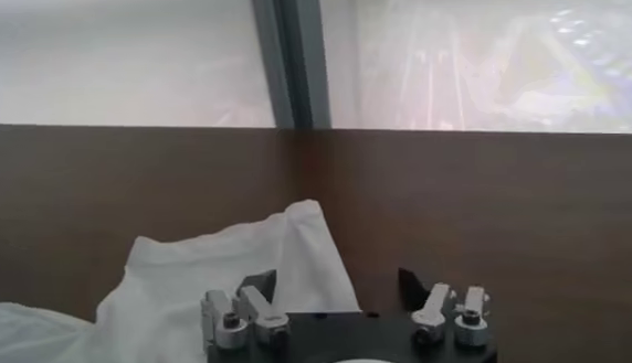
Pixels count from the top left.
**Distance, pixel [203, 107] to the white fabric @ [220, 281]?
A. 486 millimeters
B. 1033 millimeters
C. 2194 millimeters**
A

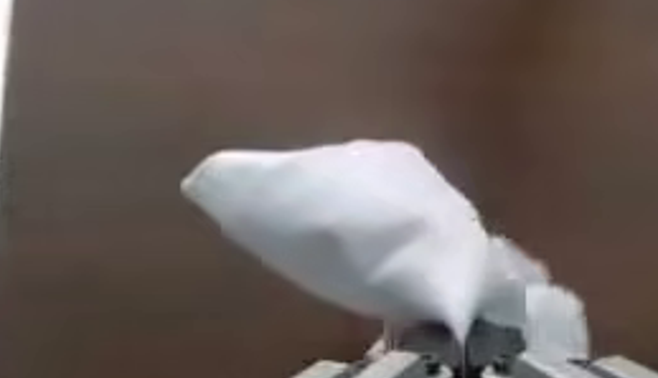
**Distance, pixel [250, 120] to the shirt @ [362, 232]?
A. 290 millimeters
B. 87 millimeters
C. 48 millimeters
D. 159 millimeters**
A

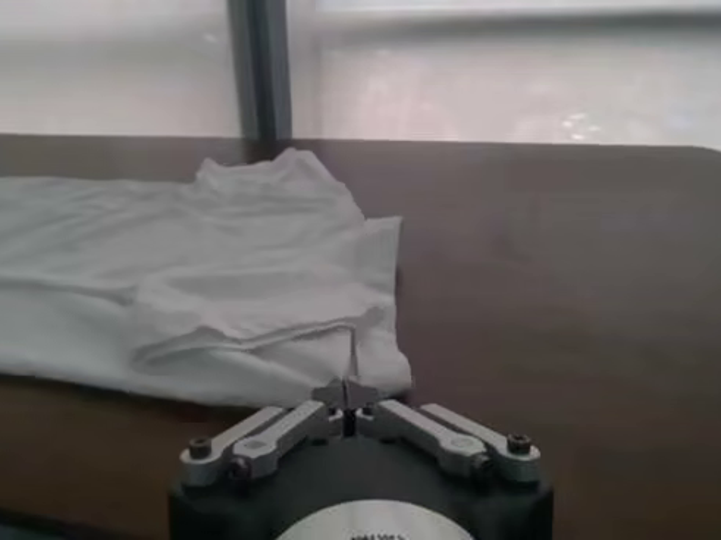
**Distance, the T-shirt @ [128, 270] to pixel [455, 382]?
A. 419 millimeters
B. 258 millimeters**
B

